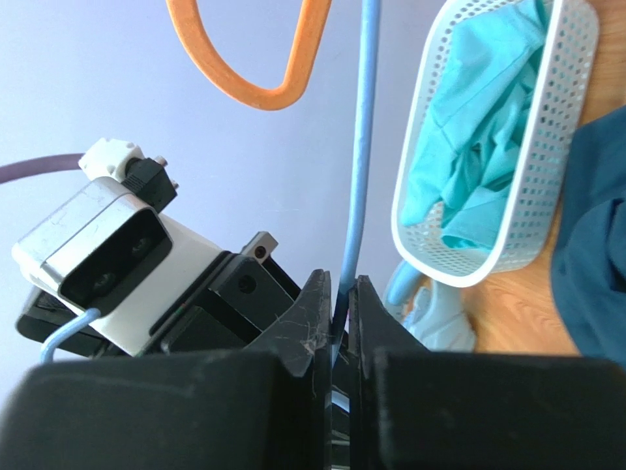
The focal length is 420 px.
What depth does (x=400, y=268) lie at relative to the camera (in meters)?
0.671

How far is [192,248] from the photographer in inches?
7.64

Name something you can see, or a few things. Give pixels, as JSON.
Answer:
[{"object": "hanger", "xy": [361, 147]}]

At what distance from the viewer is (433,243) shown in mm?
561

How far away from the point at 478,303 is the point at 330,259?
27.5 centimetres

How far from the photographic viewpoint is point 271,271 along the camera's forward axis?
20.7 cm

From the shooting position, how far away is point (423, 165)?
0.500 meters

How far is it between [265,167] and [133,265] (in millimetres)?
499

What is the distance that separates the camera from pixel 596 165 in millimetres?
388

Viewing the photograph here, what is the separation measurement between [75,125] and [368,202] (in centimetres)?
44.2

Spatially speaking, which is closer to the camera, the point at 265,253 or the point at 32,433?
the point at 32,433

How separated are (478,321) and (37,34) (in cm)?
66.0

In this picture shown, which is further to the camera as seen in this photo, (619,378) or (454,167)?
(454,167)

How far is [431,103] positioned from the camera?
18.00 inches

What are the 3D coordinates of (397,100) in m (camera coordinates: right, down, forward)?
(0.137, -0.216, 0.667)

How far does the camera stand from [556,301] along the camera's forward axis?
40.6 centimetres

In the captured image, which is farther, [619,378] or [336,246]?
[336,246]

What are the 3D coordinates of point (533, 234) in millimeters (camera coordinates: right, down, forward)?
(233, 0, 426)
